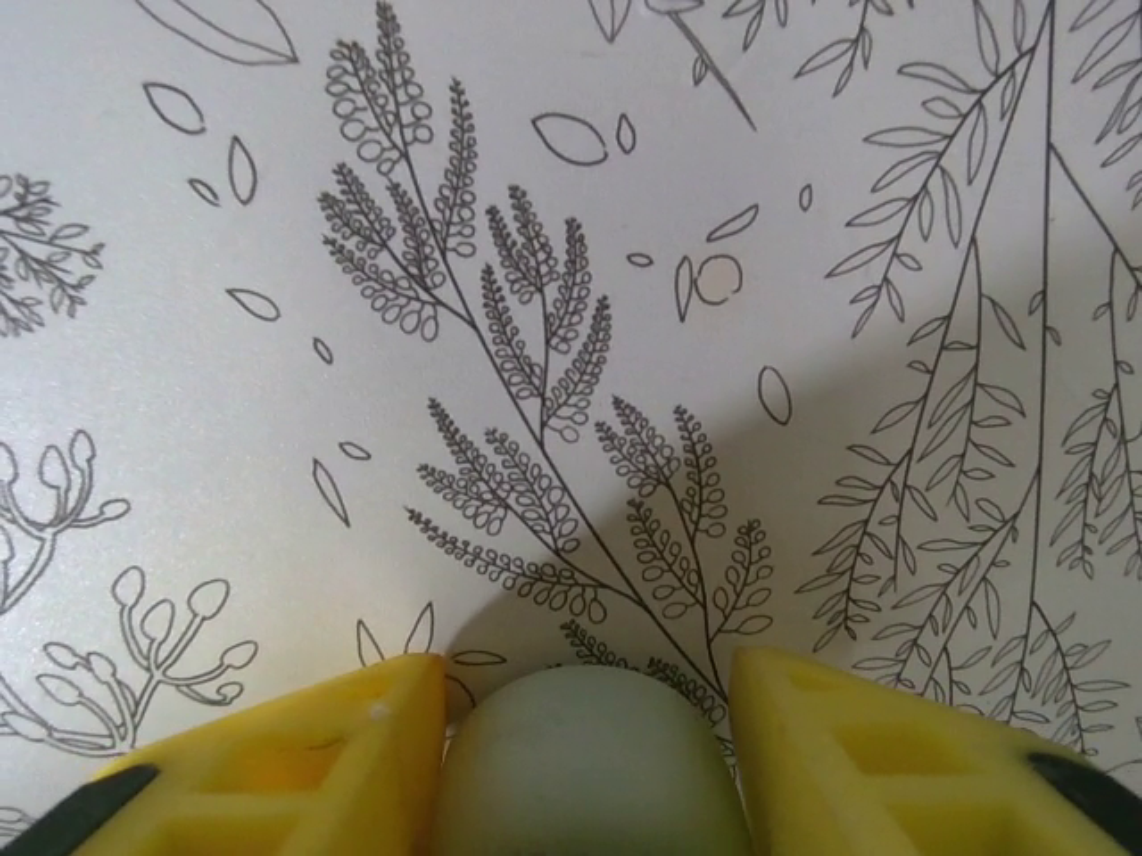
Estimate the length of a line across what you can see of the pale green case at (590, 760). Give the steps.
Real size ≈ 3.3 cm
Endpoints: (445, 760), (723, 760)
Apparent size = 723 - 445 = 278 px
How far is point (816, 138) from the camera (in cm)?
8.1
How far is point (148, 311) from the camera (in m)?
0.078
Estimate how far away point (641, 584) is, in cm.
9.3
